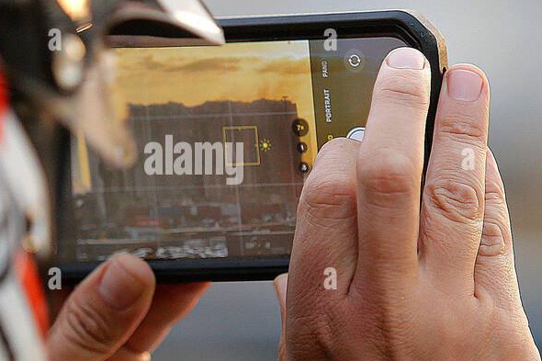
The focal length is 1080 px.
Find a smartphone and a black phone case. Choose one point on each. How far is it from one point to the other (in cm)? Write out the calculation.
Smartphone: pixel (231, 140), depth ≈ 37.9 cm
Black phone case: pixel (293, 32), depth ≈ 37.6 cm
Gap in the image plane ≈ 4.3 cm
Depth gap = 37.9 - 37.6 = 0.3 cm
Straight-line distance = sqrt(gap in the image plane^2 + depth gap^2) = sqrt(4.3^2 + 0.3^2) = 4.3 cm
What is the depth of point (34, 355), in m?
0.389
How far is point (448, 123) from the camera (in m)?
0.334
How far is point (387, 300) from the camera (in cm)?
32.7
